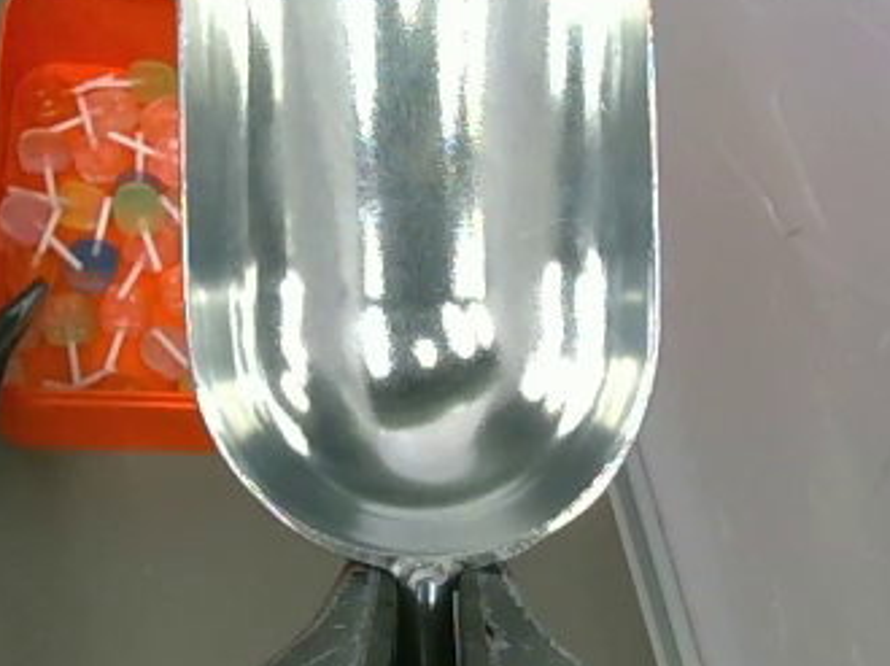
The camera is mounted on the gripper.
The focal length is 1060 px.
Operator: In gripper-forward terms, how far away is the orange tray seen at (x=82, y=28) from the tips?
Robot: Approx. 347 mm.
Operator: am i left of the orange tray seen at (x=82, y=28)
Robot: No.
